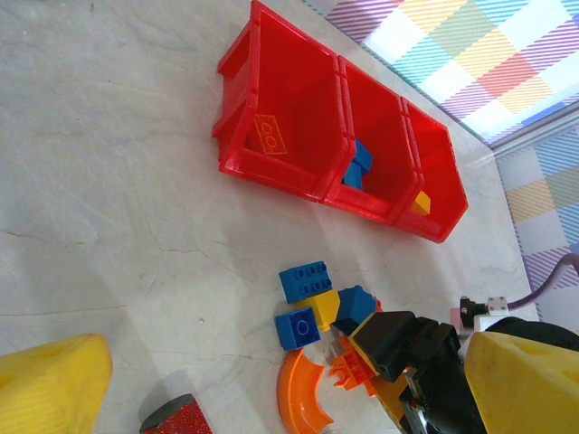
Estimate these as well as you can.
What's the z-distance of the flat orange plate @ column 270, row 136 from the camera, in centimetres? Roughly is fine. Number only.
39
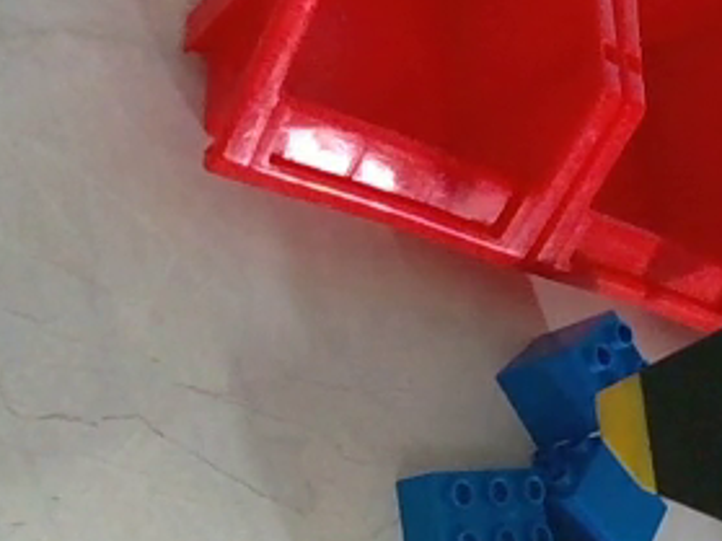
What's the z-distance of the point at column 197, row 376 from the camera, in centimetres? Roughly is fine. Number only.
30
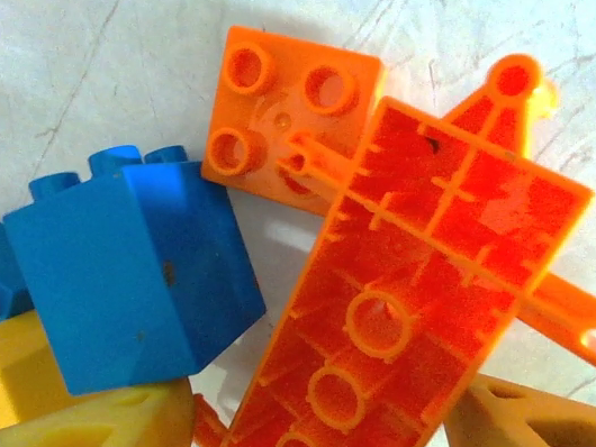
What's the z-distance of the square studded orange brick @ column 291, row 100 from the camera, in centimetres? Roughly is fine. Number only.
9
